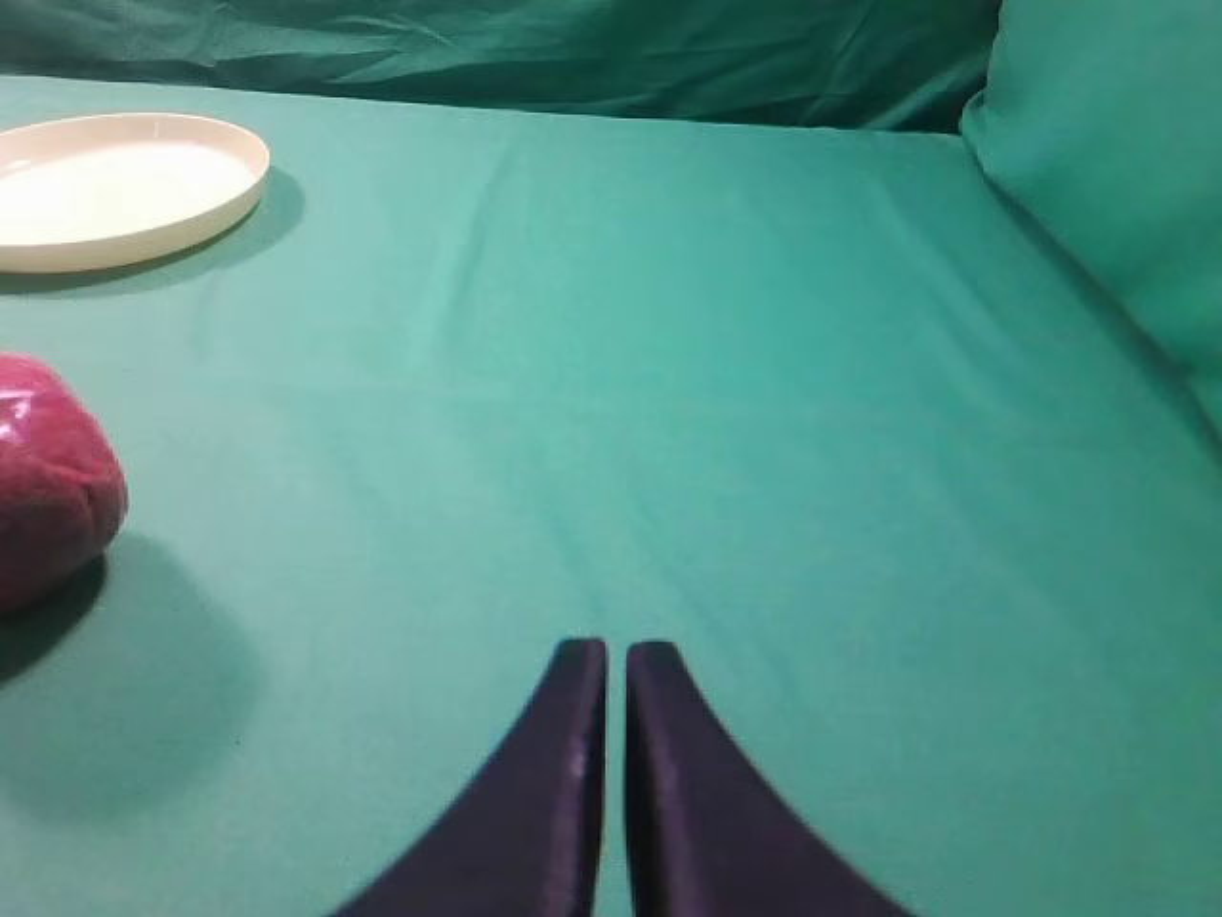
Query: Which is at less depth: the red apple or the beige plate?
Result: the red apple
